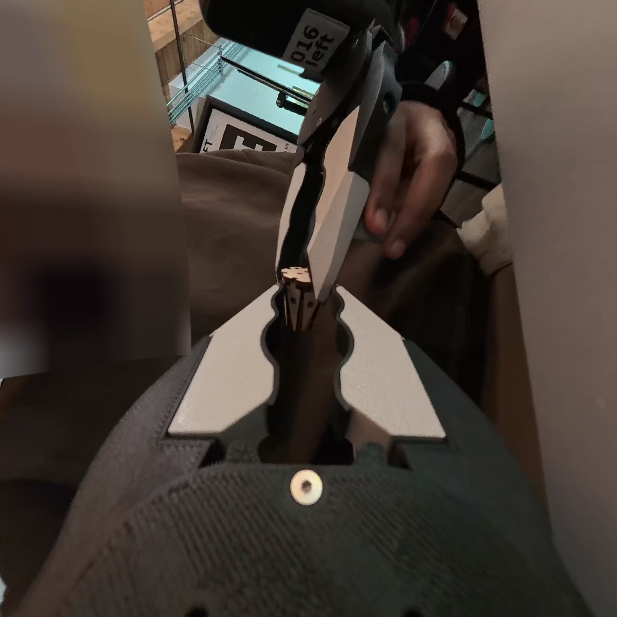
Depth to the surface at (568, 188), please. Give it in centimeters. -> 10.6 cm
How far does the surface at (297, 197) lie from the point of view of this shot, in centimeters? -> 17.9 cm
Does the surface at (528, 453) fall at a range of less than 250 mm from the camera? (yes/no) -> yes
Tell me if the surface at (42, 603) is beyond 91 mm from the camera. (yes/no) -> no
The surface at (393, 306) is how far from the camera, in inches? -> 8.6 in
